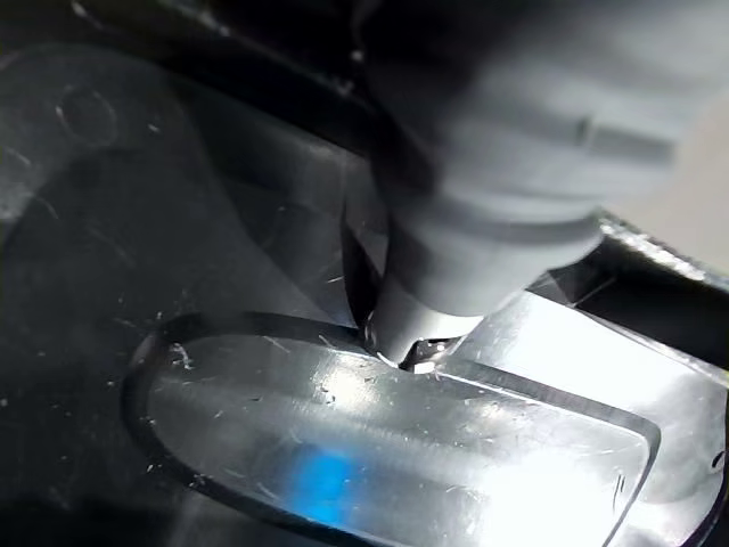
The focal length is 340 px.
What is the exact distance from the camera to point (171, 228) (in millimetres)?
89

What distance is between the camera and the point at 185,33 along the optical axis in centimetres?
7.0

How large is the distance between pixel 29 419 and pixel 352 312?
9.0 centimetres

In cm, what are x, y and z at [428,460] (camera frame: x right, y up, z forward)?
(1.7, -5.7, 11.1)

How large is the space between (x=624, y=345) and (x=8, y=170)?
18.0 centimetres

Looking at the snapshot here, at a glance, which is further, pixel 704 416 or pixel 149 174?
pixel 704 416

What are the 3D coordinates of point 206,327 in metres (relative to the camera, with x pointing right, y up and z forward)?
(-0.046, -0.012, 0.094)

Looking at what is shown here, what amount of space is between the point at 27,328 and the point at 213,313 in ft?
0.147

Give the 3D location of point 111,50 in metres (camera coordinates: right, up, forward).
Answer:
(-0.059, 0.052, 0.077)

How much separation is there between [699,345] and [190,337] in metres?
0.166

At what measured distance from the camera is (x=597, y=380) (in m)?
0.117

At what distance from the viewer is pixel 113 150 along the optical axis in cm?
8.3

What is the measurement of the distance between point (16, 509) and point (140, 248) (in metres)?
0.083

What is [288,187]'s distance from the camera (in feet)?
0.297

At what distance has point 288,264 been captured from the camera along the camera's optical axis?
3.75 inches

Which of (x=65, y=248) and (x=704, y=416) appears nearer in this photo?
(x=65, y=248)

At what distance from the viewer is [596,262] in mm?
113

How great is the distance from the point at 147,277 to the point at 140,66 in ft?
0.163

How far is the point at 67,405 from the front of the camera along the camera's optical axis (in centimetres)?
9.1

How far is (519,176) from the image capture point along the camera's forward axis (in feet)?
0.154
